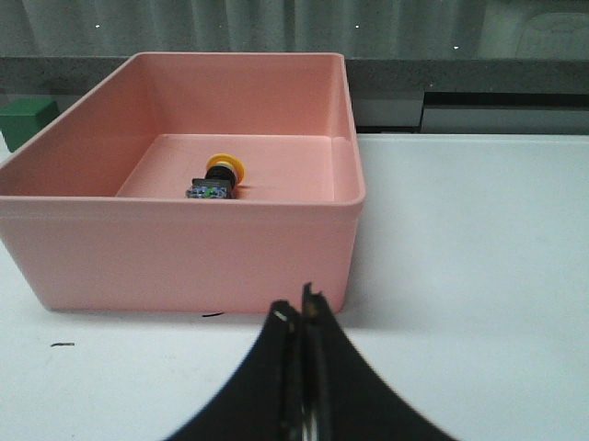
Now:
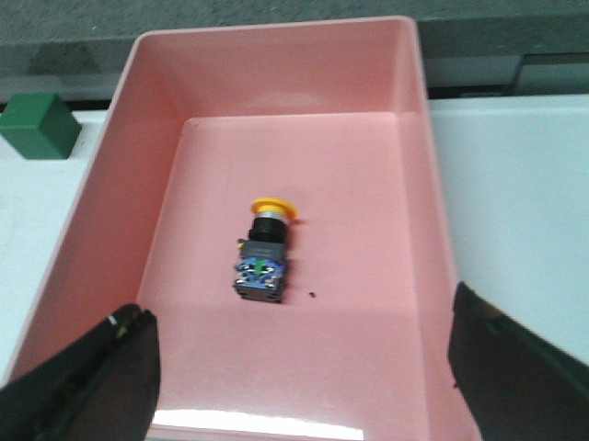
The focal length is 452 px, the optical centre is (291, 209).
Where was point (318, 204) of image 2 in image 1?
[264, 180]
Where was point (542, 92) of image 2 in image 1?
[442, 134]
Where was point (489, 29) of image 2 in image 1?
[394, 72]
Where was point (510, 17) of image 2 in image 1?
[408, 63]
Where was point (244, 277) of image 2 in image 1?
[195, 197]
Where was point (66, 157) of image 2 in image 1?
hidden
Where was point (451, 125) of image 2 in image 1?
[373, 146]
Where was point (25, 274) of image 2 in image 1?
out of view
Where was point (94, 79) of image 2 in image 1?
hidden
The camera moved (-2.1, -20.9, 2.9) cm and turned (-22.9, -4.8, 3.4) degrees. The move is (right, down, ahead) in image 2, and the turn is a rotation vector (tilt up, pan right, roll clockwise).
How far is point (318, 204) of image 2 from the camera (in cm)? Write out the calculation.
Match in image 1: (264, 180)
Lens distortion: small
With the camera's turn undone = (264, 180) rotated by (22.9, 4.8, -3.4) degrees = (294, -16)
Disparity in y = -16 - 204 = -220 px
Pixels from centre = -16 - 209 = -225 px
Depth = (focal length × move down - pixels from centre × move ahead) / disparity = (452 × (-20.9) - (-225) × 2.9) / (-220) = (-9446.8 - (-652.5)) / (-220) = -8794.3 / (-220) = 40.0 cm
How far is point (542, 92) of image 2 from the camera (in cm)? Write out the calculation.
Match in image 1: (442, 134)
Lens distortion: small
With the camera's turn undone = (442, 134) rotated by (22.9, 4.8, -3.4) degrees = (505, -97)
Disparity in y = -97 - 92 = -189 px
Pixels from centre = -97 - 209 = -306 px
Depth = (focal length × move down - pixels from centre × move ahead) / disparity = (452 × (-20.9) - (-306) × 2.9) / (-189) = (-9446.8 - (-887.4)) / (-189) = -8559.4 / (-189) = 45.3 cm
